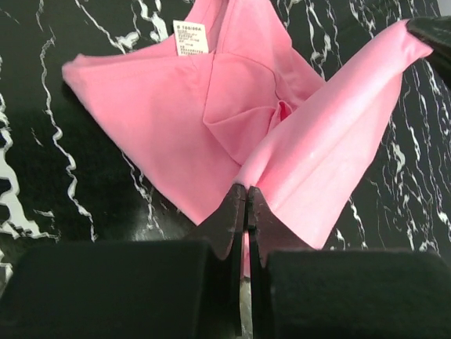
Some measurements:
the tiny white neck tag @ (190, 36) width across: 2.9cm
